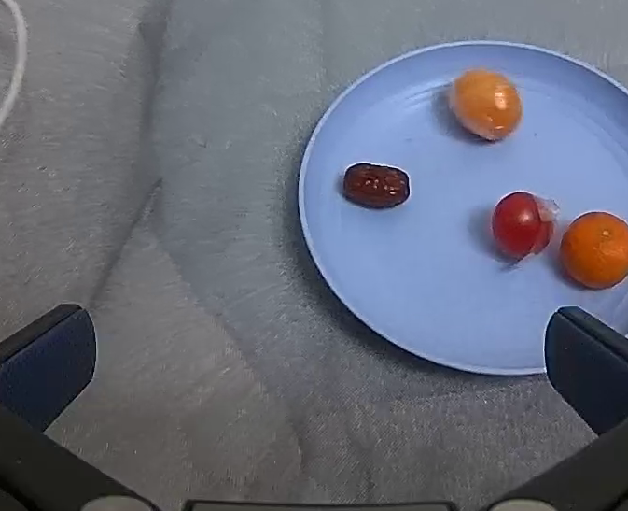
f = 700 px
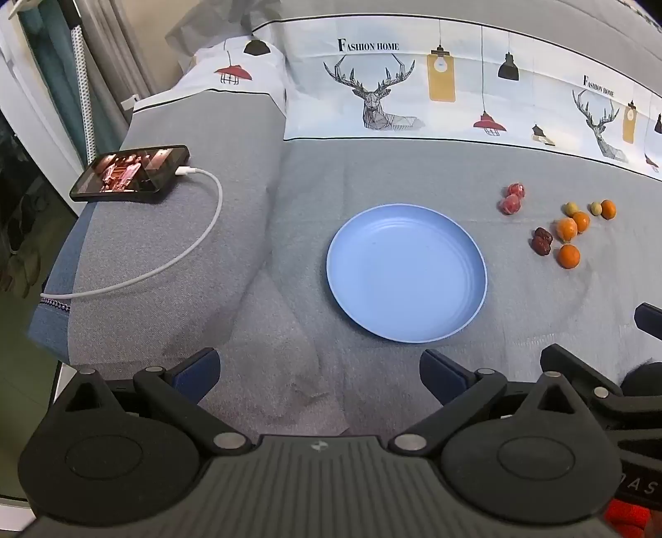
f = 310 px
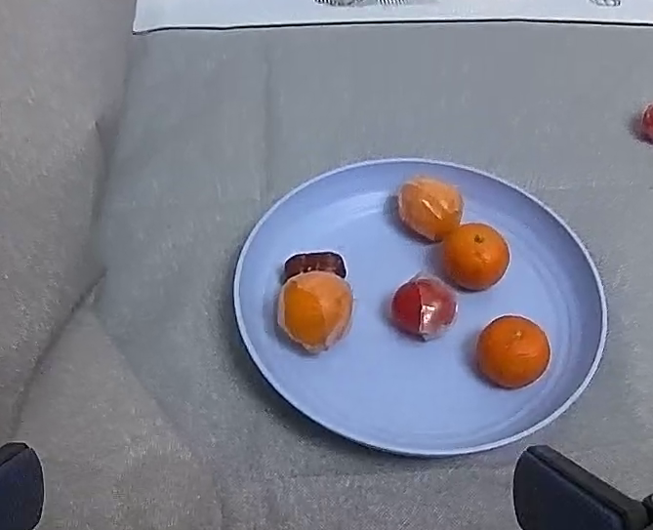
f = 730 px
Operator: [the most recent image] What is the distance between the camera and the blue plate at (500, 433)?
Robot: 0.33 m.
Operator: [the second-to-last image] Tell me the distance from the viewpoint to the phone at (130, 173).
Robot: 0.27 m.
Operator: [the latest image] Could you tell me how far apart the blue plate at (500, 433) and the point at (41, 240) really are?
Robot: 0.23 m.
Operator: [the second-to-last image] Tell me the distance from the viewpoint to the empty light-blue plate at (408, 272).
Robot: 0.37 m.
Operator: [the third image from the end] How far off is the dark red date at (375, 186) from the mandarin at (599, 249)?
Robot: 0.11 m.
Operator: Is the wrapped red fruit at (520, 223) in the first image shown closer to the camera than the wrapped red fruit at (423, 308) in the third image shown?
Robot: Yes.
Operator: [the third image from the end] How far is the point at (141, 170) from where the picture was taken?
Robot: 0.32 m.
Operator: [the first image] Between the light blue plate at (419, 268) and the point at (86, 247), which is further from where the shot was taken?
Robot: The light blue plate at (419, 268).
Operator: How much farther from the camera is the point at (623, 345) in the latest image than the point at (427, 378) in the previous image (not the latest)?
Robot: 0.24 m.
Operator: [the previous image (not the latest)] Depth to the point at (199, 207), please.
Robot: 0.27 m.
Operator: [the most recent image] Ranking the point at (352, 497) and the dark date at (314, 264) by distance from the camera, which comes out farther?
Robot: The dark date at (314, 264).
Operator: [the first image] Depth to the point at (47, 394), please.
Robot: 0.12 m.
